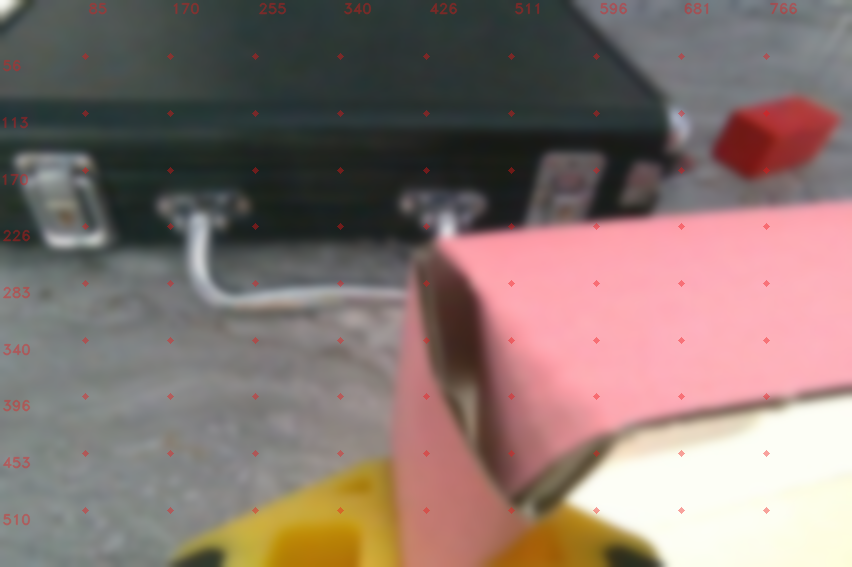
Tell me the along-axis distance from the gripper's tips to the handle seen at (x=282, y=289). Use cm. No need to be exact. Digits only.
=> 12
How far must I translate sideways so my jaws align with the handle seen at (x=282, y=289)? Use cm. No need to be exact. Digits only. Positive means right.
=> -5
